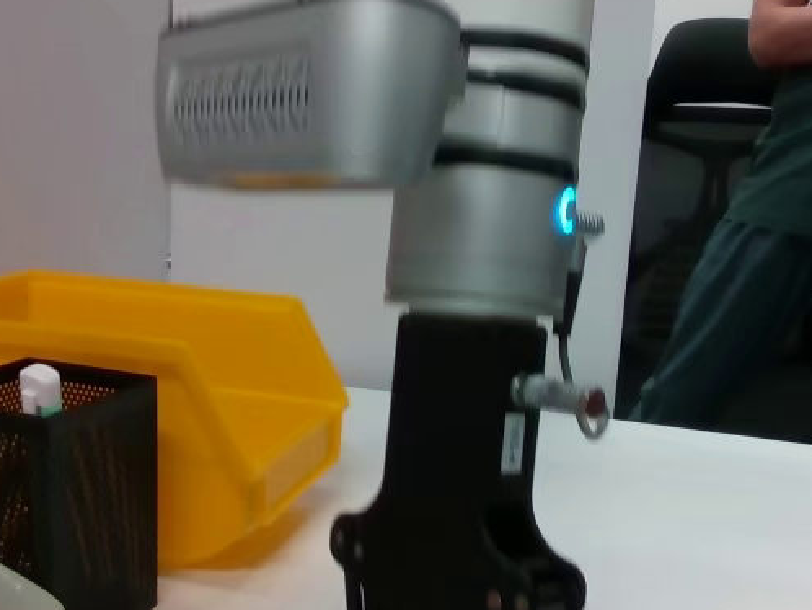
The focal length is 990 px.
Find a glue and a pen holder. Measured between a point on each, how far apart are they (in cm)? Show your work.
Glue: at (39, 388), depth ≈ 37.9 cm
Pen holder: at (38, 511), depth ≈ 38.6 cm
Difference in the image plane ≈ 4.8 cm
Depth difference = 38.6 − 37.9 = 0.7 cm
Total distance = √(difference in the image plane² + depth difference²) = √(4.8² + 0.7²) = 4.9 cm
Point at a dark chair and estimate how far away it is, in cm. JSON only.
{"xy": [690, 185], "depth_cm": 231.9}
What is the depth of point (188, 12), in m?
0.828
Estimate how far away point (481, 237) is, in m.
0.288
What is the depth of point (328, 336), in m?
0.878
